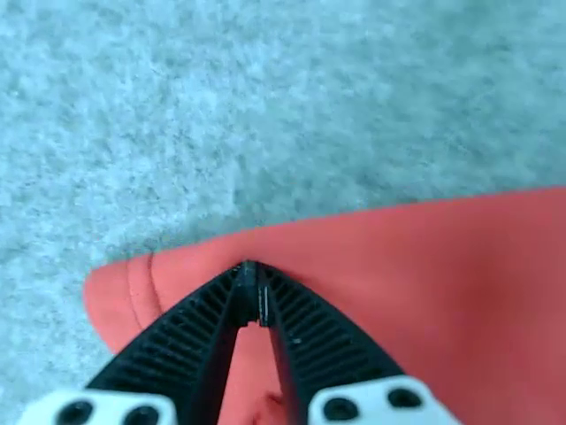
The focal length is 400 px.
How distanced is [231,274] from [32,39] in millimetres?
90

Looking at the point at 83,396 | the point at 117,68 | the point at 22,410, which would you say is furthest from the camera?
the point at 22,410

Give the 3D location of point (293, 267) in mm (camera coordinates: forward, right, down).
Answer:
(125, 6, 19)

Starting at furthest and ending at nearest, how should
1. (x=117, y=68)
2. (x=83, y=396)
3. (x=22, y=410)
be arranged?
1. (x=22, y=410)
2. (x=117, y=68)
3. (x=83, y=396)

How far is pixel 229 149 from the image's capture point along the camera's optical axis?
125 mm

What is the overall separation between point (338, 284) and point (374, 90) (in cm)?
6.0

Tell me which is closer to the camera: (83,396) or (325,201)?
(83,396)

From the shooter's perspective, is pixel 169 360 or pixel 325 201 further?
pixel 325 201

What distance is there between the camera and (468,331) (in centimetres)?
13.0

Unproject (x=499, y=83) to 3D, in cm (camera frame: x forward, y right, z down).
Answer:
(12.2, 6.8, -3.7)

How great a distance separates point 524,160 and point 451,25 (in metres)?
0.048

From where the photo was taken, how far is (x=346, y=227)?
12.2cm

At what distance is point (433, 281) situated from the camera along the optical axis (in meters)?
0.126

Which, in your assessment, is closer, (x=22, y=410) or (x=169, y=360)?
(x=169, y=360)

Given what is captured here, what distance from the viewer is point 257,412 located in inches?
5.40

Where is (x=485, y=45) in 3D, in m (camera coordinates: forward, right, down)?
(0.120, 0.063, -0.048)

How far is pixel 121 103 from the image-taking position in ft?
0.398

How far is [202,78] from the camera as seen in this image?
120mm

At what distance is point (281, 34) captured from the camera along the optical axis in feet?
0.388

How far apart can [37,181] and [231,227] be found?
6.2 centimetres

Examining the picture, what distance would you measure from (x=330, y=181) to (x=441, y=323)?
0.058m

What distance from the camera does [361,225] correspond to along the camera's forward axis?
0.122 m

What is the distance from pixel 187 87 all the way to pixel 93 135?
32 millimetres
